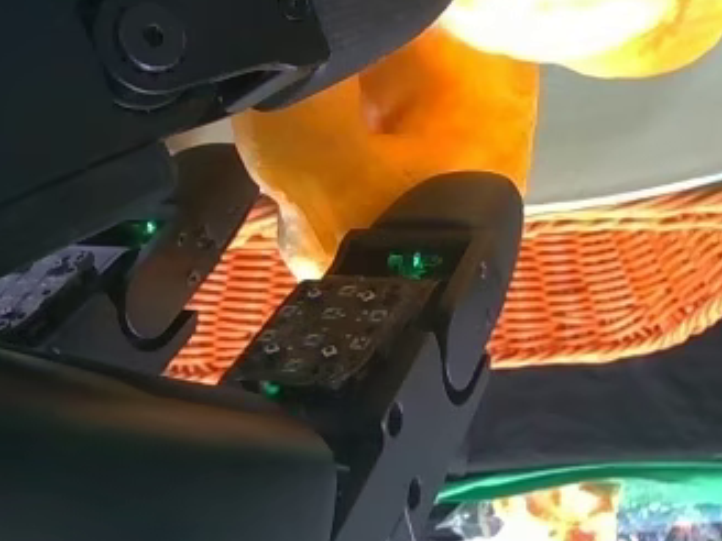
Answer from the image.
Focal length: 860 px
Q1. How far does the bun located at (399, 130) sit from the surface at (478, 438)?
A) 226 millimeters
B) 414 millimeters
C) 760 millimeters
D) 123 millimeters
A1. C

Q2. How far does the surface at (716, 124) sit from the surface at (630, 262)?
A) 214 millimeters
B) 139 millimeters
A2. A

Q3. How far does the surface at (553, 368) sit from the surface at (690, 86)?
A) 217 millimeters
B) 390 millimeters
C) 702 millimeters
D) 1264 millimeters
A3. C

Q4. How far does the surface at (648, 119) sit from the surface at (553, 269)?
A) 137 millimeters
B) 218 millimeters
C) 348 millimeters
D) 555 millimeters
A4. B

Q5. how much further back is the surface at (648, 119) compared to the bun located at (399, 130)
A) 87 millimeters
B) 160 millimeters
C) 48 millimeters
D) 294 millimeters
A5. A

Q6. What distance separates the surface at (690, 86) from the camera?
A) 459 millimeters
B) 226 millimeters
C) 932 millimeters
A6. B

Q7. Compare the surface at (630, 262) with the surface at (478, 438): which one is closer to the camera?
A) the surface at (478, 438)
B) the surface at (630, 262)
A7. B

